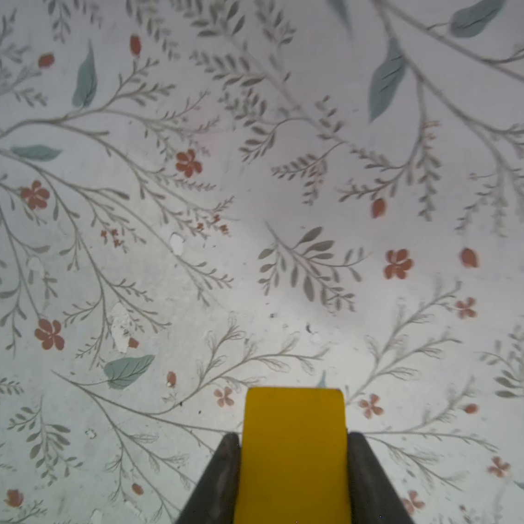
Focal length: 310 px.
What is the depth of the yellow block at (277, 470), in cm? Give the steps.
Real size: about 2.8 cm
Opposite edges: (240, 470), (346, 470)
Size in the image = 346 - 240 = 106 px
Depth = focal length * real size / size in the image = 310 * 2.8 / 106 = 8.2 cm
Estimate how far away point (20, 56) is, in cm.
17.0
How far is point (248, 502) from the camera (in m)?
0.080
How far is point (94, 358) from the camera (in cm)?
18.6
